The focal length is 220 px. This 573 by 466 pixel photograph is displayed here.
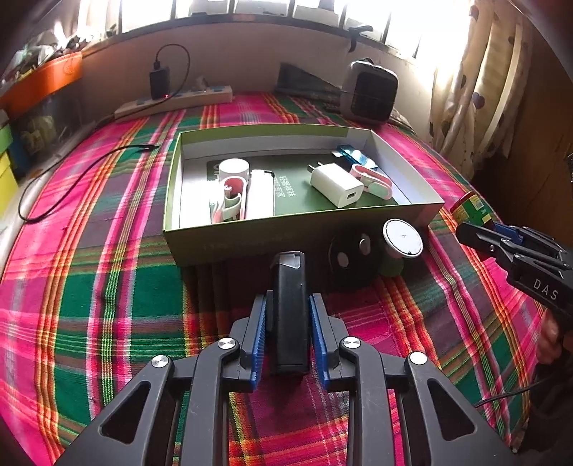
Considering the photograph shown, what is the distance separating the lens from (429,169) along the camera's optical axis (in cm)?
30.7

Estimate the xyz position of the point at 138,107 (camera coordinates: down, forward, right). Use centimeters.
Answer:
(-27.2, 30.3, -29.2)

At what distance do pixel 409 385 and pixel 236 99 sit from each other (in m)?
0.517

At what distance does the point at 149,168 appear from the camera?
0.666ft

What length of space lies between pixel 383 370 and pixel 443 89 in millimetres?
724

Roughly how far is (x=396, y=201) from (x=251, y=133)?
0.176m

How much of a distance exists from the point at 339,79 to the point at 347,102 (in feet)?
0.636

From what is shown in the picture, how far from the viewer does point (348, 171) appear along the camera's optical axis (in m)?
0.239

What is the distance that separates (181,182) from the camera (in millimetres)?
186

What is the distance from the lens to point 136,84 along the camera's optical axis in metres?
0.330

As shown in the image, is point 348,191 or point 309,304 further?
point 348,191

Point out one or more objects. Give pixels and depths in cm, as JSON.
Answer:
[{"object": "white roll", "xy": [234, 169], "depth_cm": 18.0}, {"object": "plaid cloth", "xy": [107, 287], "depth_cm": 11.7}, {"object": "green box", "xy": [258, 233], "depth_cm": 13.0}, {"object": "round white-faced disc", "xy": [403, 238], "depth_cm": 13.9}, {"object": "white charger", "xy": [337, 185], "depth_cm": 18.2}, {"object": "black puck", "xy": [353, 256], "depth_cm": 13.7}]

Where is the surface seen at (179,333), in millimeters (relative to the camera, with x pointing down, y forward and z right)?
(52, 111, -62)

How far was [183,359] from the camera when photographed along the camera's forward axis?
0.230 feet

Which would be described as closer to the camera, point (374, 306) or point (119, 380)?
point (119, 380)

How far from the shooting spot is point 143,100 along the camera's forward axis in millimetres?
322

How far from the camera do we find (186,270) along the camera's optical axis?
0.137m

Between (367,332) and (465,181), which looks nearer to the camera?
(367,332)
